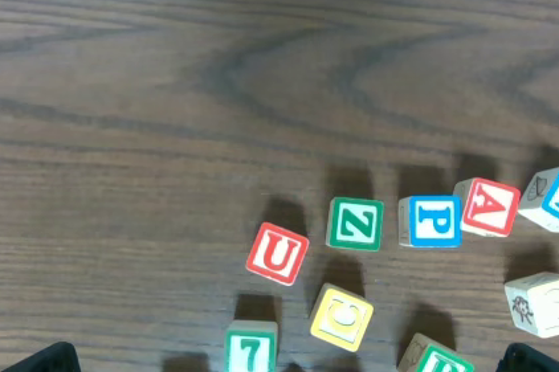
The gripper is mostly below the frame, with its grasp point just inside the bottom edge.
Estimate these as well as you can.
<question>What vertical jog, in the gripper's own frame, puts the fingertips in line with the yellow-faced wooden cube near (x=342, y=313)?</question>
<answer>down by 9.1 centimetres</answer>
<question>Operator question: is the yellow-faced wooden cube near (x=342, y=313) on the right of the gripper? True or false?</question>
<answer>true</answer>
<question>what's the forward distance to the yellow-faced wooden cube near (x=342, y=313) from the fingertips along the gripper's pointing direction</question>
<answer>13.2 centimetres</answer>
